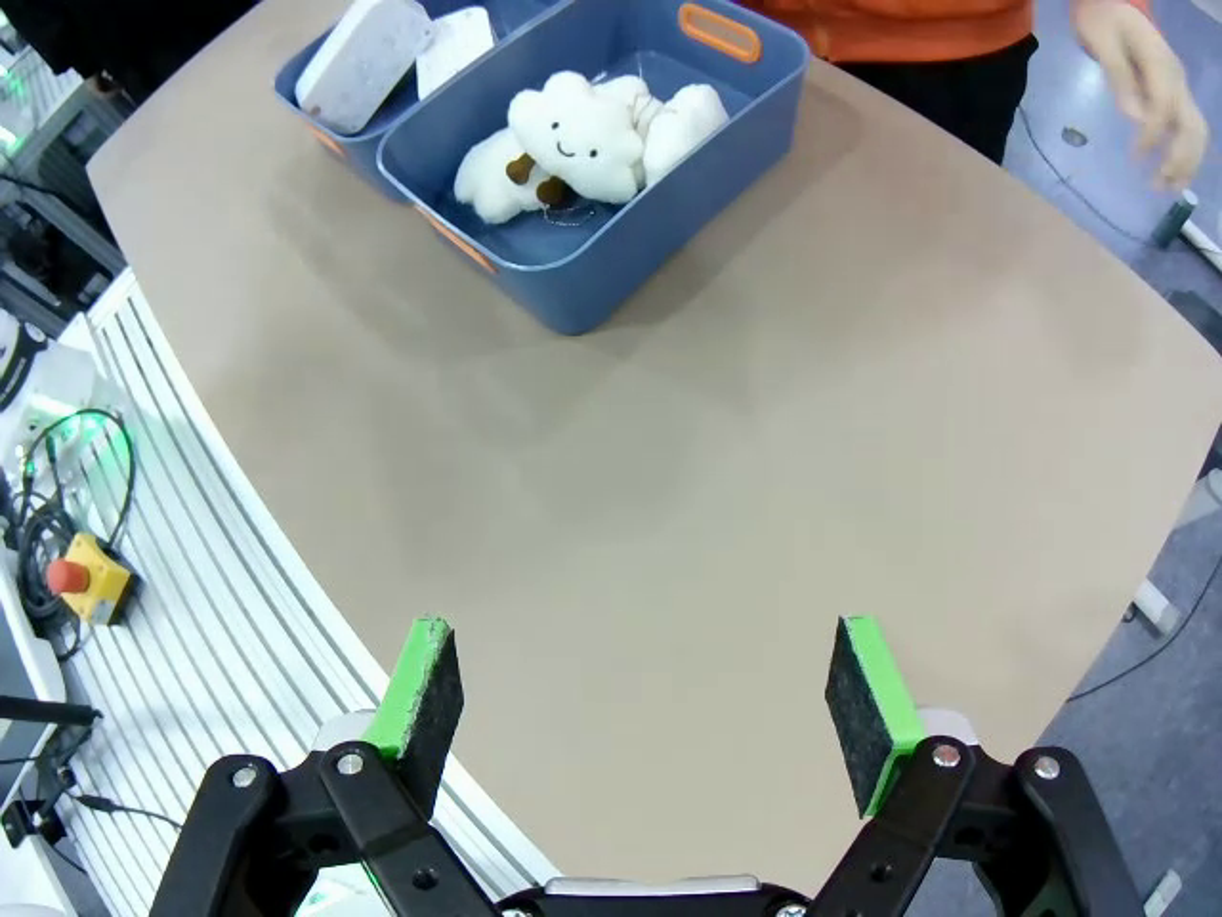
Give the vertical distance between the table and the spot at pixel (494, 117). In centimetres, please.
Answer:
4.5 cm.
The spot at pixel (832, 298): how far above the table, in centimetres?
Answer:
0.0 cm.
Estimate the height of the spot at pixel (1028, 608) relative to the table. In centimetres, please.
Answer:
0.0 cm.
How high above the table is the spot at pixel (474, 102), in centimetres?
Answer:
6.9 cm.
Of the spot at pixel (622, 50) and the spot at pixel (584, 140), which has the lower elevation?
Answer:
The spot at pixel (622, 50).
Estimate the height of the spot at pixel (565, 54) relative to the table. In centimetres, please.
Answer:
5.4 cm.
